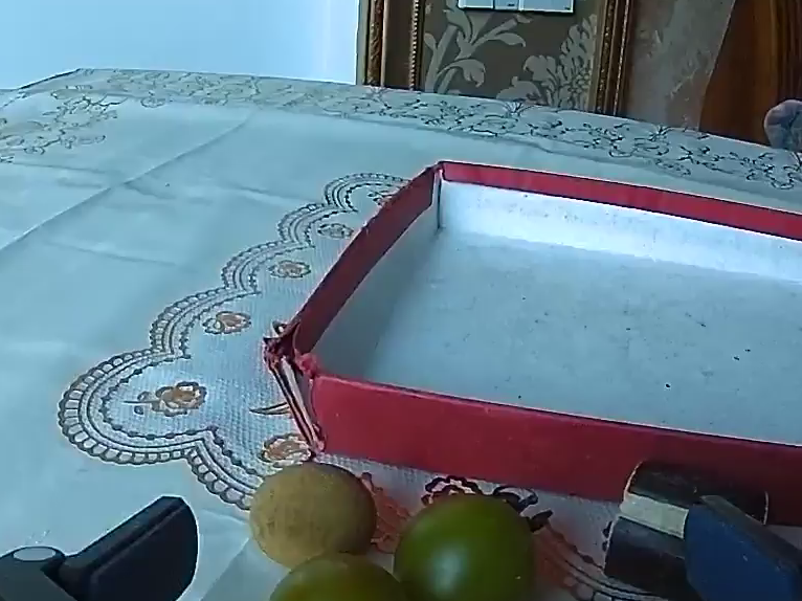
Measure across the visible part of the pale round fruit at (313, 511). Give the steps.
Real span ≈ 3.1 cm
Edges: (249, 526), (371, 498)
Span in the image = √((371 − 249)² + (526 − 498)²) = 125 px
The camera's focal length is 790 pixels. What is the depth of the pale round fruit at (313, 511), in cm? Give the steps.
Depth = focal length × real span / span in the image = 790 × 3.1 / 125 = 19.6 cm
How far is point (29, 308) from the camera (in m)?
0.294
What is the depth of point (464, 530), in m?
0.170
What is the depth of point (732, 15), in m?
1.159
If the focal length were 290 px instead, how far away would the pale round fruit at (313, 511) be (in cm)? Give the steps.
Depth = focal length × real span / span in the image = 290 × 3.1 / 125 = 7.2 cm
